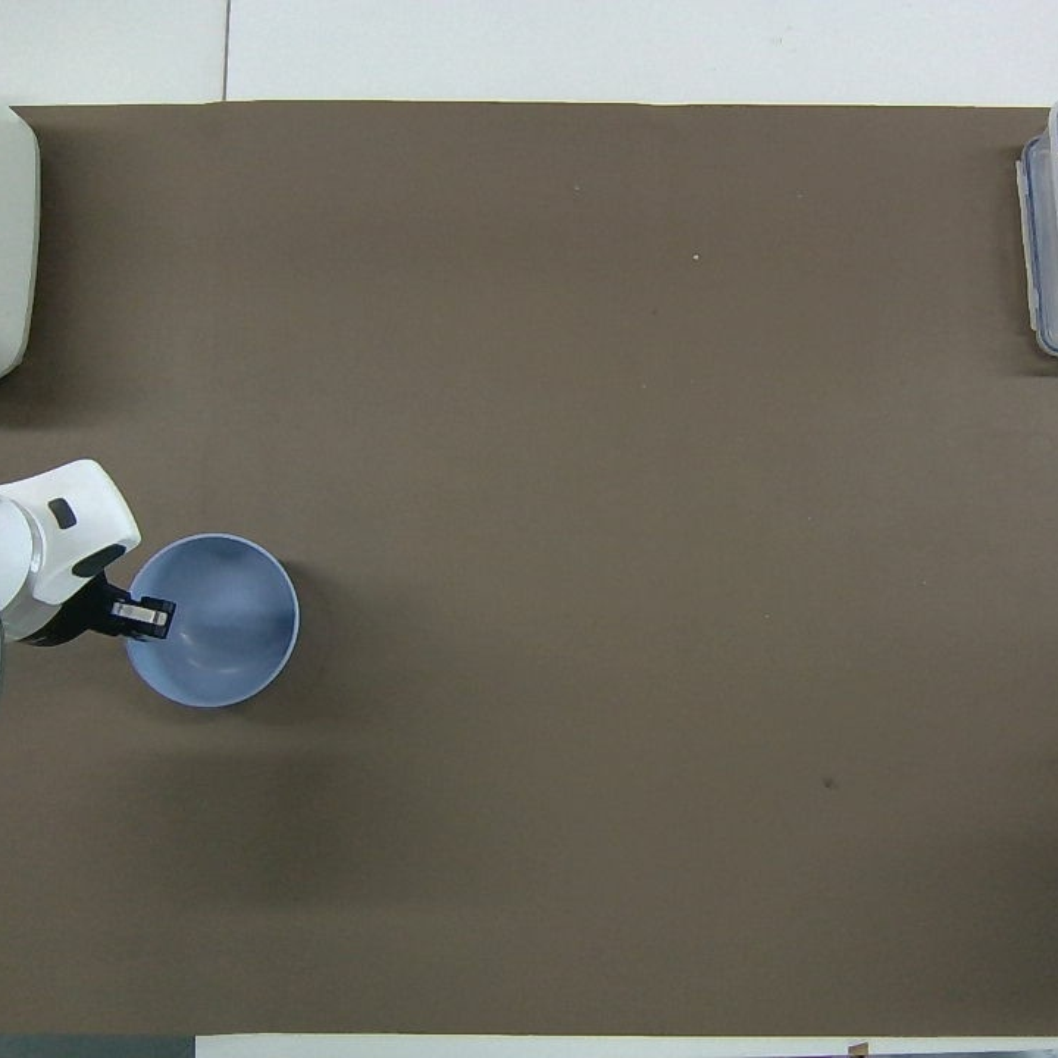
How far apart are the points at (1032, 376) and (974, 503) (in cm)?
12.5
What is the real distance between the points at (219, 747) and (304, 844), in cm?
10.8
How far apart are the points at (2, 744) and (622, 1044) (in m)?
0.57
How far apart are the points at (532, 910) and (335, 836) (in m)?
0.17
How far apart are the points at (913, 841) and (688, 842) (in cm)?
18.5
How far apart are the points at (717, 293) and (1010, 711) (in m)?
0.43
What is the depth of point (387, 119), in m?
0.89
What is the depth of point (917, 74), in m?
0.91
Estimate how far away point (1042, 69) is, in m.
0.91
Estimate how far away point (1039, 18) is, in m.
0.92
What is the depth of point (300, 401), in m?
0.87
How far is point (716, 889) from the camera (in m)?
0.82
